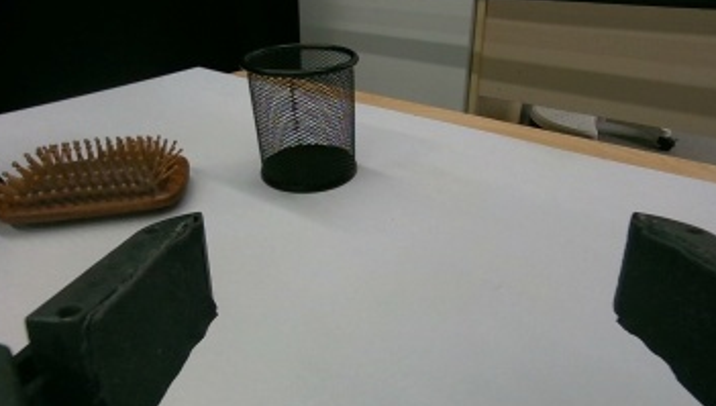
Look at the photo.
In this image, the depth of the spot at (490,394) is roughly 19.2 centimetres.
Measured point to point, the spot at (137,345) and the spot at (584,90) are 151.3 centimetres apart.
The range from the camera to the spot at (345,21) is 170.8 centimetres.
The spot at (680,68) lies at roughly 116.5 centimetres from the camera.
Looking through the camera, the spot at (137,345) is about 6.8 centimetres away.
The spot at (345,21) and the spot at (384,211) sit about 155.2 centimetres from each other.
In this image, the depth of the spot at (584,90) is roughly 134.0 centimetres.
Between the spot at (384,211) and the spot at (406,366), the one that comes first in depth is the spot at (406,366).
